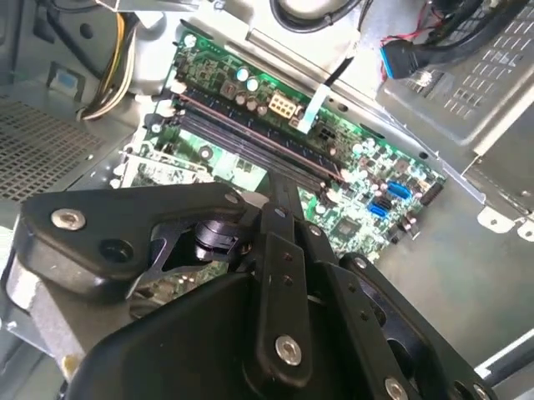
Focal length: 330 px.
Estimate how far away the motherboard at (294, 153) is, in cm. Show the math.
Actual size ≈ 23.9 cm
Edge pixels: (157, 105), (429, 202)
Size in pixels = √((429 − 157)² + (202 − 105)²) = 289 px
Distance from the camera = focal length × actual size / size in pixels = 330 × 23.9 / 289 = 27.3 cm
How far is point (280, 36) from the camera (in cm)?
24.3
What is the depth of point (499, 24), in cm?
15.6
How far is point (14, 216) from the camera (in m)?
0.152
